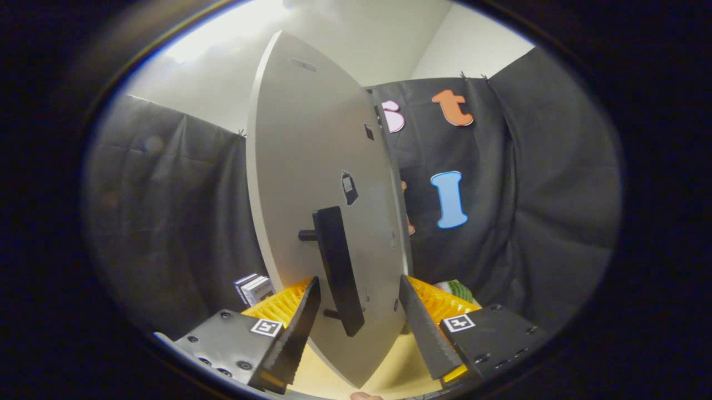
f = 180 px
**Camera-to-point at (210, 179) range?**
77.2 cm

**Judging by depth only, is the point at (217, 137) nearer to the viewer than the point at (269, 294)? Write 1 for yes and 0 for no.**
0

**The point at (231, 279) and the point at (262, 284): which is further from the camera?**
the point at (231, 279)

